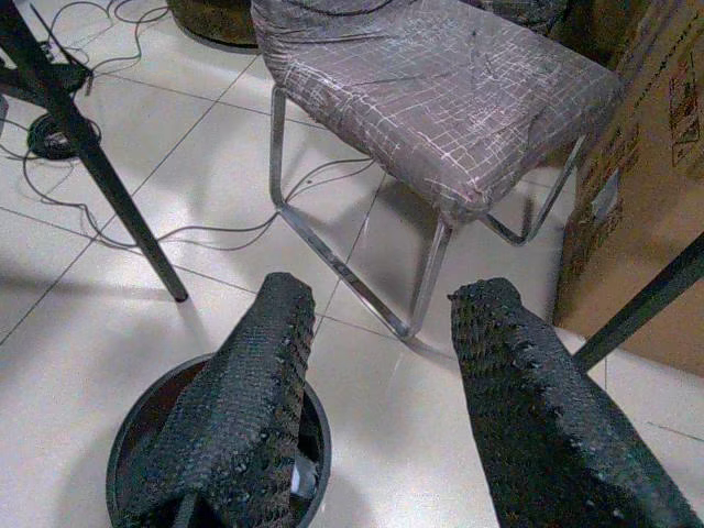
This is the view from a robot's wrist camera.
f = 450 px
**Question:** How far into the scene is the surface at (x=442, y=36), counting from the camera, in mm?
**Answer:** Its depth is about 698 mm.

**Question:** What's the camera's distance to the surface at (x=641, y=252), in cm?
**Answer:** Maybe 64.9 cm.

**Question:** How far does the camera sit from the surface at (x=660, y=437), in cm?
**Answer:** It's roughly 76.2 cm from the lens.

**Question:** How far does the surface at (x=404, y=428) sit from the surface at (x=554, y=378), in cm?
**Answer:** 75.0 cm or so.

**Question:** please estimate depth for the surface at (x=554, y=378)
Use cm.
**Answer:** Roughly 6.6 cm.

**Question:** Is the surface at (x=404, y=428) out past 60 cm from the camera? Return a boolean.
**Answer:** True

